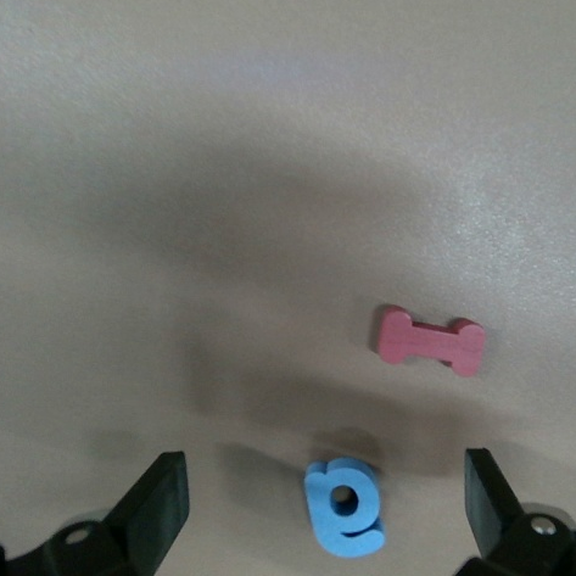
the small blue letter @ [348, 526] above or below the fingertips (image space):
below
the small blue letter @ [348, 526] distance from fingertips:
0.024 meters
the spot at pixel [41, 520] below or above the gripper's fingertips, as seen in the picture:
below
